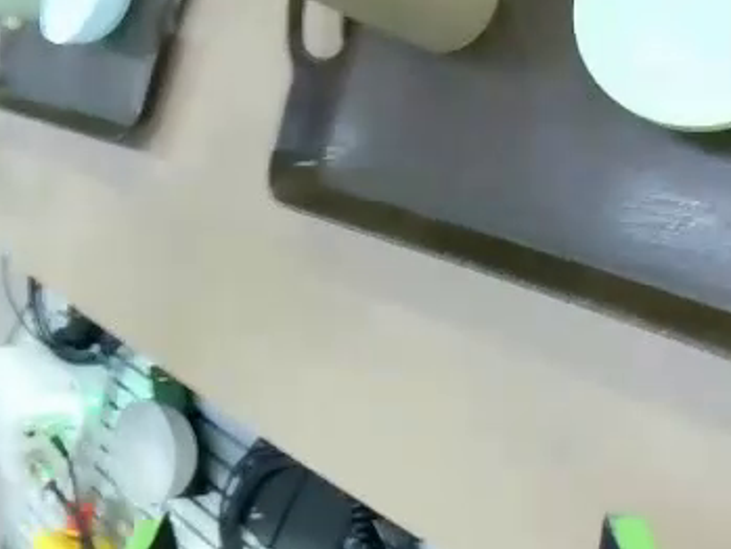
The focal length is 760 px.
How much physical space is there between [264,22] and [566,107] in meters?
0.268

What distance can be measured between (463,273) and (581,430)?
0.362 feet

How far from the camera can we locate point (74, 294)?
0.699 meters

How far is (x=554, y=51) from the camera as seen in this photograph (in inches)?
15.60

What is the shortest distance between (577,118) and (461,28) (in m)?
0.085

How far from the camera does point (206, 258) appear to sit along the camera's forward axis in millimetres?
571

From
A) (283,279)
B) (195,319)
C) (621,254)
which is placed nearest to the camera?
(621,254)

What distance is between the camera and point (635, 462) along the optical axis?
1.144ft

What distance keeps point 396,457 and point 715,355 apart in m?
0.197

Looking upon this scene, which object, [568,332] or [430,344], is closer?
[568,332]

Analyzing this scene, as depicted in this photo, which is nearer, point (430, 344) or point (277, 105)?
point (430, 344)

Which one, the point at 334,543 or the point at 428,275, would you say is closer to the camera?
the point at 428,275

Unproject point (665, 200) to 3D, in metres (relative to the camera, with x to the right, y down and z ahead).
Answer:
(0.146, -0.037, 0.351)

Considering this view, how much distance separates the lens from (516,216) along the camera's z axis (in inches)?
15.90

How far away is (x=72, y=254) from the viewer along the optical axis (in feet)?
2.325

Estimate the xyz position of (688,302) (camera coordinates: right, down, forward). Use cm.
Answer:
(15.2, 1.2, 33.7)

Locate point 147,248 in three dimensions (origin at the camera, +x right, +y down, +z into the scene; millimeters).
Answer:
(-184, -23, 625)

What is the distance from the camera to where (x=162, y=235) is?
61.2cm

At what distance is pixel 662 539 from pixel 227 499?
1.604ft

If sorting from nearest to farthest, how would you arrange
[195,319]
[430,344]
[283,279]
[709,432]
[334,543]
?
[709,432] → [430,344] → [283,279] → [195,319] → [334,543]

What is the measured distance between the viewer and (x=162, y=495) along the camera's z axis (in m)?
0.732

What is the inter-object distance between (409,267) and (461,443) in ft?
0.353

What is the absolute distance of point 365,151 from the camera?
47.5 cm
